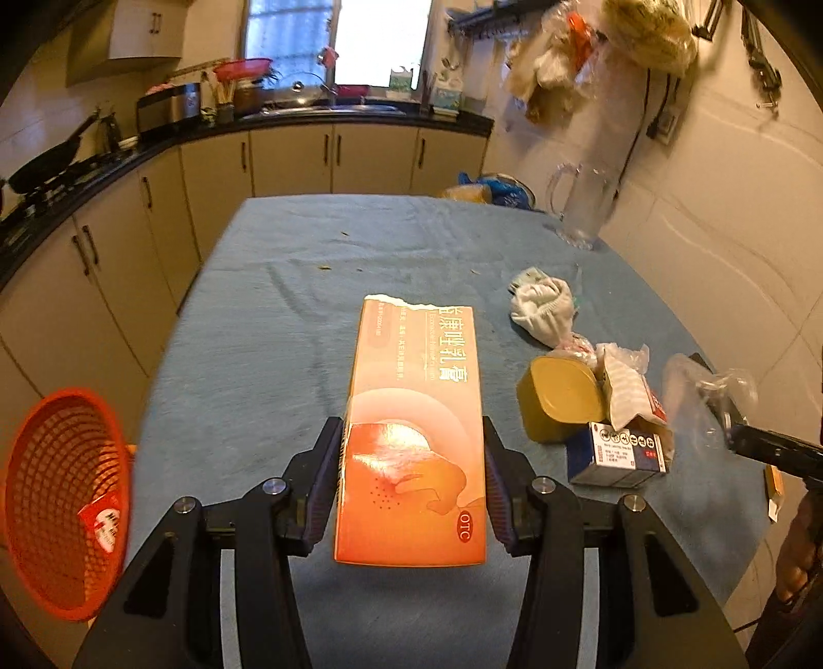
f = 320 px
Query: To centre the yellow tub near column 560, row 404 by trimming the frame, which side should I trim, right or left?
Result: Left
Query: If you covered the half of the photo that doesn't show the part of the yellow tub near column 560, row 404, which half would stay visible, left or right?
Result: Right
